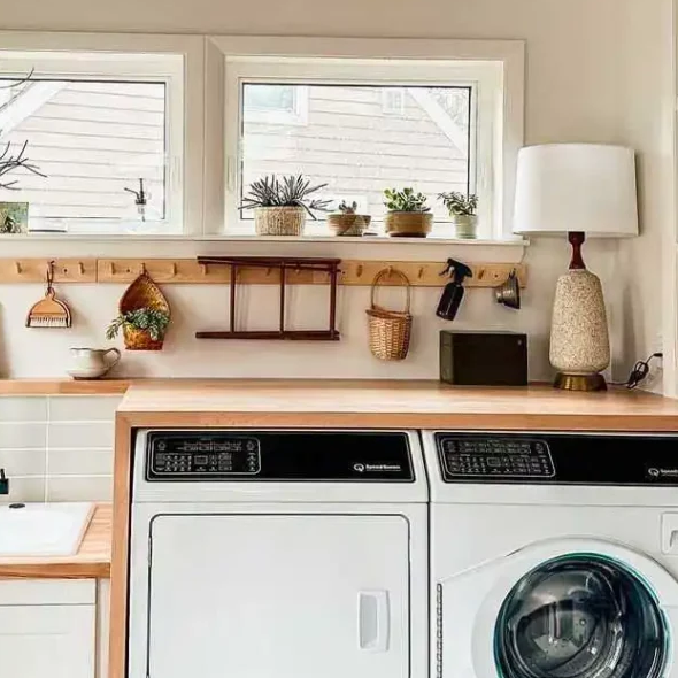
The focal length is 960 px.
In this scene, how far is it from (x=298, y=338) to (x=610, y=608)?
1214mm

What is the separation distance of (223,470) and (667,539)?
3.22 ft

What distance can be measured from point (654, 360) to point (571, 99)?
0.86 meters

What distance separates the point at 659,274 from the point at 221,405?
1.30 metres

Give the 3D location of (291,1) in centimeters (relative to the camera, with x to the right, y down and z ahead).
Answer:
(-15, -102, 298)

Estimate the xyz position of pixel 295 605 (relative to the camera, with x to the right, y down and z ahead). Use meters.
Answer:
(-0.09, 0.58, 2.07)

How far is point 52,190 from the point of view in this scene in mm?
2970

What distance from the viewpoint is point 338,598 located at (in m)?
2.08

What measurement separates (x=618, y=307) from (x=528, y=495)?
1042 millimetres

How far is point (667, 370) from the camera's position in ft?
8.77

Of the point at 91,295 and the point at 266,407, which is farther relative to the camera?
the point at 91,295

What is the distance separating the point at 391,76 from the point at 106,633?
6.25ft

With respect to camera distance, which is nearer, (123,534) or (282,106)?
(123,534)

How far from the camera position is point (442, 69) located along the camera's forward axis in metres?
3.12

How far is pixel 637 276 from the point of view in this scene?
2.89 m

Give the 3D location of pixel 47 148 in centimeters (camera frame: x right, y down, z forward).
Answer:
(-91, -59, 297)

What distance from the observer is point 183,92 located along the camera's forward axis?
116 inches

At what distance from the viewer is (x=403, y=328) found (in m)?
2.95

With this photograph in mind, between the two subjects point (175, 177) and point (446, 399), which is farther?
point (175, 177)

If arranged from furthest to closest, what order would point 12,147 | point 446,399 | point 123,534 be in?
point 12,147 > point 446,399 > point 123,534

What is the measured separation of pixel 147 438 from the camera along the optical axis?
6.92 feet

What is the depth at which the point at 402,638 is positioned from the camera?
6.87 feet

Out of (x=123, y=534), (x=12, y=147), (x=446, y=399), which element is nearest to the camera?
(x=123, y=534)
